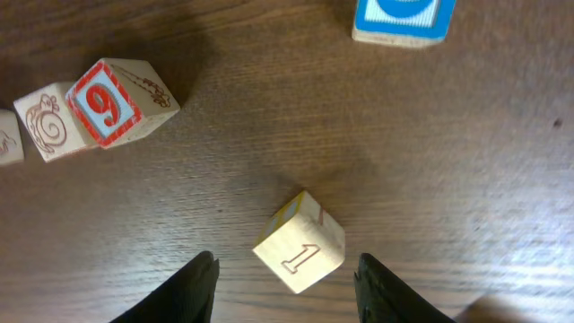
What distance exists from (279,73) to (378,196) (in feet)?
0.255

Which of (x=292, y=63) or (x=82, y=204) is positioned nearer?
(x=292, y=63)

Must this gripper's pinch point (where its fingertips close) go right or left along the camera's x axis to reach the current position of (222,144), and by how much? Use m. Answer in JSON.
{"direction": "left", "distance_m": 0.033}

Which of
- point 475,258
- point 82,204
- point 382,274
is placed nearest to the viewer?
point 382,274

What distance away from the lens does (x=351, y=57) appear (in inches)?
5.14

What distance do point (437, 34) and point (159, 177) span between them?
5.99 inches

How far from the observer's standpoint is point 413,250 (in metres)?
0.150

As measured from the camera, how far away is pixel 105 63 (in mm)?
122

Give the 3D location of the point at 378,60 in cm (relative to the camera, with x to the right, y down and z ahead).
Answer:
(4.2, -4.4, 12.9)

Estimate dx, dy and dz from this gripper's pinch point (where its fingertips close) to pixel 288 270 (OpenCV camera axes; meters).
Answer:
(0.002, 0.015, 0.038)

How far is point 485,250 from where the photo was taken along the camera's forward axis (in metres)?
0.143

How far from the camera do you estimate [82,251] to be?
0.198m

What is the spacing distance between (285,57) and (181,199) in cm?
9.9

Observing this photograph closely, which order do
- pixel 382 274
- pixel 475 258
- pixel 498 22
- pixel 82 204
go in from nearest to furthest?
1. pixel 382 274
2. pixel 498 22
3. pixel 475 258
4. pixel 82 204

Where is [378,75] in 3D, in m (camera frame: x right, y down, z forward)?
(0.042, -0.038, 0.130)

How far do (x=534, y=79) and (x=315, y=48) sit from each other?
0.092m

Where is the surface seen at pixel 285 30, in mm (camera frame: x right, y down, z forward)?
(1, -60, 133)

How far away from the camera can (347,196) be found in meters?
0.149

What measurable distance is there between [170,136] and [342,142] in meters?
0.092

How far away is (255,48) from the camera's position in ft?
0.451

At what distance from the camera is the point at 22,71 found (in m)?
0.167

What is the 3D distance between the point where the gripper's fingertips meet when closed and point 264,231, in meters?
0.056

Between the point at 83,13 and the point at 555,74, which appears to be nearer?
the point at 555,74

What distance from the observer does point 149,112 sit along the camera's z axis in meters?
0.129

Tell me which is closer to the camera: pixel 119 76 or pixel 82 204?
pixel 119 76

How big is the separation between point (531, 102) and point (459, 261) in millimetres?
81

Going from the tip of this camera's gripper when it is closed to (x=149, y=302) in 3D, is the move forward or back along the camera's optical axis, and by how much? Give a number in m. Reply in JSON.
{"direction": "back", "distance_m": 0.033}
